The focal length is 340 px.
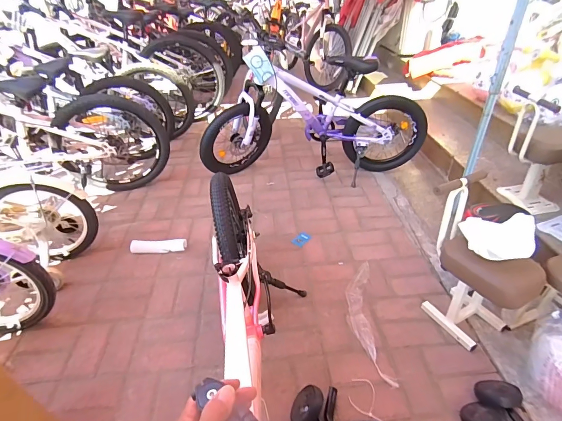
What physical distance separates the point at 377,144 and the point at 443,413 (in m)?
1.306

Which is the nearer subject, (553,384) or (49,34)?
(553,384)

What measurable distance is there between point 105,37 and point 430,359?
2737mm

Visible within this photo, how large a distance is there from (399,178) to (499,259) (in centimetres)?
110.9

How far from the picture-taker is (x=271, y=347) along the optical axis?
1098mm

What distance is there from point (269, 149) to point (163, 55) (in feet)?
3.362

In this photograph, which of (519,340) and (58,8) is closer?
(519,340)

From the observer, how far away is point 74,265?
1408 millimetres

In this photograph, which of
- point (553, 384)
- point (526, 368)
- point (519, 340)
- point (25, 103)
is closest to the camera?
point (553, 384)

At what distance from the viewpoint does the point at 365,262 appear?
1379 mm

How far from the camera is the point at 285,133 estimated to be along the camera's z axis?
239.3cm

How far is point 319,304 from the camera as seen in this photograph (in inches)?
47.65

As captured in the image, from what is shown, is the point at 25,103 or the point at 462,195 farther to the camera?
the point at 25,103

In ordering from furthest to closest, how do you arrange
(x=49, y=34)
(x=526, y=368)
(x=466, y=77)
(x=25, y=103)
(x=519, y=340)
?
(x=466, y=77) → (x=49, y=34) → (x=25, y=103) → (x=519, y=340) → (x=526, y=368)

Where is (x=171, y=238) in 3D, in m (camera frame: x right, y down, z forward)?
(-0.495, 0.127, 1.514)

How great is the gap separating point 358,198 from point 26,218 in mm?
1459

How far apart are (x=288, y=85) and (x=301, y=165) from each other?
538 millimetres

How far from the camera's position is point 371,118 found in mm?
1758

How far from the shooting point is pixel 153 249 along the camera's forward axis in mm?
1424

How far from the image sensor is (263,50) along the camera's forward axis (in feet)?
4.848

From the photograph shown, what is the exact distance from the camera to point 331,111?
175.1cm

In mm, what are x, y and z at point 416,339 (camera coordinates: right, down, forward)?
(447, 425, 1104)

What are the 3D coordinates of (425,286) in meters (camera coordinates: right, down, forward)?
(0.558, 0.294, 1.295)
